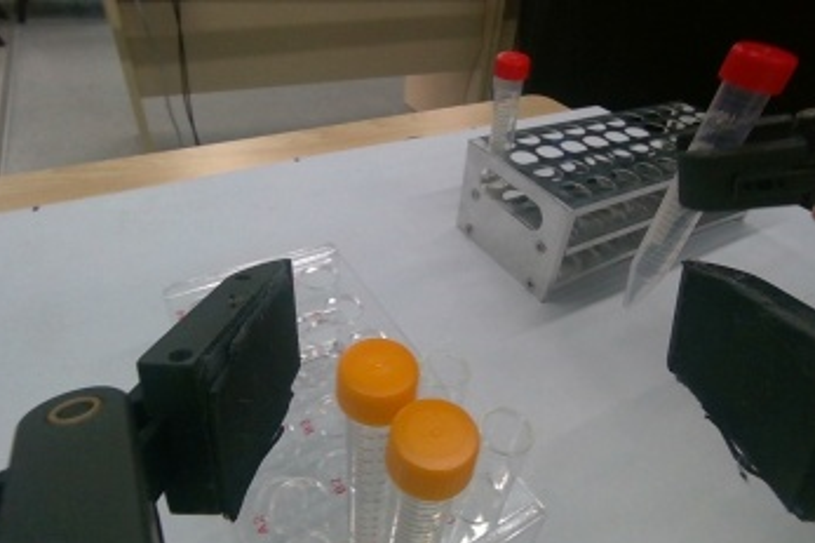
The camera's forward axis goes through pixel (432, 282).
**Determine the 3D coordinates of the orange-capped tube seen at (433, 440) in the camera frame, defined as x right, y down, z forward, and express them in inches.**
(0.0, 1.4, 4.4)

